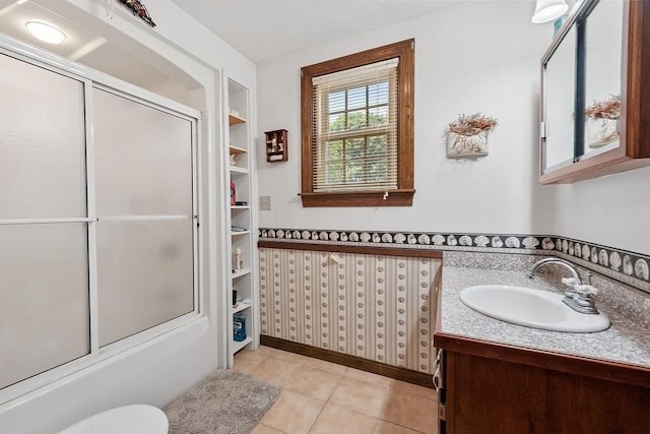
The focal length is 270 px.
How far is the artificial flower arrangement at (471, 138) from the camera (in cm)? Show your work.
Edge pixels: (448, 124), (497, 124)
True size ~ 32.4 cm
Apparent size = 497 - 448 = 49 px
Distance from the camera = focal length * true size / apparent size = 270 * 32.4 / 49 = 178.5 cm
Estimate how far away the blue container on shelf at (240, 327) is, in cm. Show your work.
Edge pixels: (239, 314), (239, 342)
True size ~ 25.0 cm
Apparent size = 342 - 314 = 28 px
Distance from the camera = focal length * true size / apparent size = 270 * 25.0 / 28 = 241.1 cm
